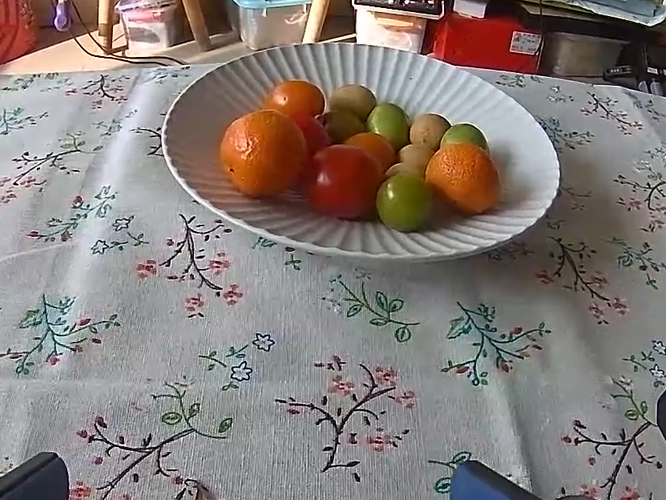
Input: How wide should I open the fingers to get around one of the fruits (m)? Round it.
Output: 0.03 meters
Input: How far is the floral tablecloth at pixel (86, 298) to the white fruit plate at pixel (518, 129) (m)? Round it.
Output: 0.25 meters
